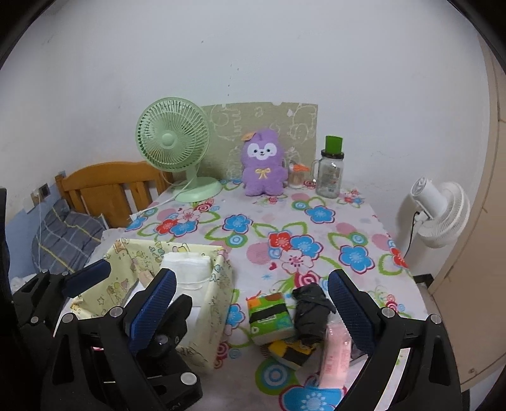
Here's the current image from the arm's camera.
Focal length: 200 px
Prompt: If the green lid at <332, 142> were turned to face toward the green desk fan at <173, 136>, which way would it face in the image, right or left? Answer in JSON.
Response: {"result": "left"}

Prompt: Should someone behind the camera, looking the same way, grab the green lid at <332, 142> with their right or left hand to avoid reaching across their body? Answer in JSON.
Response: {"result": "right"}

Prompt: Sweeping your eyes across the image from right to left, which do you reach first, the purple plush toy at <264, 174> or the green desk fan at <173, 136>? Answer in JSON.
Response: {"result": "the purple plush toy"}

